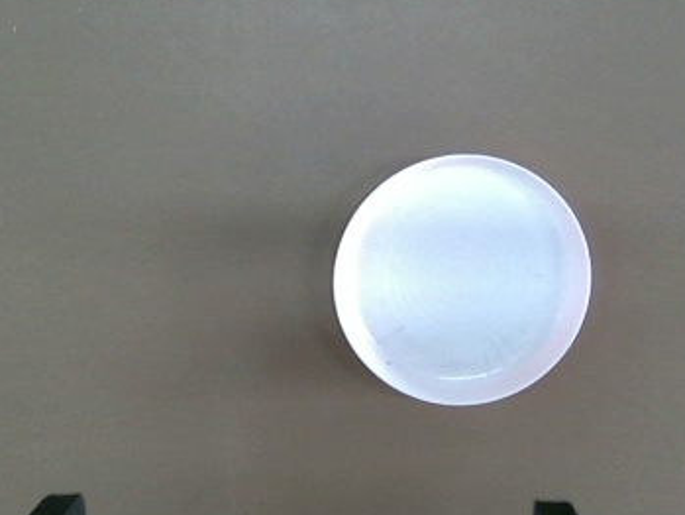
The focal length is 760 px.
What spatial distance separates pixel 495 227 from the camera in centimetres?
54.9

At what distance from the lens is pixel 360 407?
23.08 inches

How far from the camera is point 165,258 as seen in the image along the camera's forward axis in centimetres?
56.5

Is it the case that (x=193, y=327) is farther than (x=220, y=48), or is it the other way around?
(x=193, y=327)

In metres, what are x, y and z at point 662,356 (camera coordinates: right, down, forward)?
(0.244, 0.076, 0.572)

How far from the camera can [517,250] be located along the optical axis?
552mm

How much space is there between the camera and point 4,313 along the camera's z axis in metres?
0.577

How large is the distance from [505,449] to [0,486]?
396mm

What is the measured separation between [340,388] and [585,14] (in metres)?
0.326

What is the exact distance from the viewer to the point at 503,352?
567mm

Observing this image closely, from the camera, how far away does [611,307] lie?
56.5 cm

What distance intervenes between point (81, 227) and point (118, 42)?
136 millimetres

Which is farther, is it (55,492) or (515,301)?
(55,492)

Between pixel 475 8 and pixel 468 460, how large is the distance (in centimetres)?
33.9

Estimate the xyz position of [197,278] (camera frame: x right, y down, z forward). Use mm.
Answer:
(-107, 15, 568)

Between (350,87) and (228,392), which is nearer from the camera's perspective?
(350,87)

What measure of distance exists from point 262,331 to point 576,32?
1.030ft

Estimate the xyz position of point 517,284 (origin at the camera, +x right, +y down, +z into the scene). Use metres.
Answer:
(0.129, 0.020, 0.557)

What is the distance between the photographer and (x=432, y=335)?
1.862 feet

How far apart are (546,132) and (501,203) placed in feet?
0.198

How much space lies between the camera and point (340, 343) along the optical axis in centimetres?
57.6
